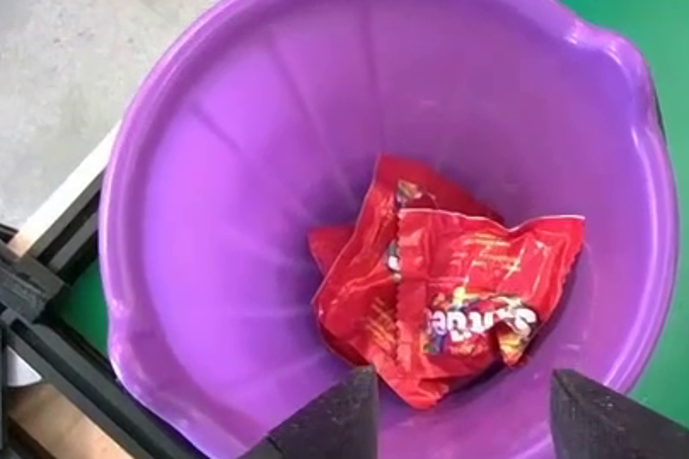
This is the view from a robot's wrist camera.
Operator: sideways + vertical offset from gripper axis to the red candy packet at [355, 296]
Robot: 1.4 inches left / 1.0 inches down.
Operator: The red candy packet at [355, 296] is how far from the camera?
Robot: 9.2 inches.
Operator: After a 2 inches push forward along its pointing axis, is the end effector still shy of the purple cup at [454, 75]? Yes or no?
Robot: Yes.
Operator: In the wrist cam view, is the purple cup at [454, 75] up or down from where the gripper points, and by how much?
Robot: 2.4 inches up.
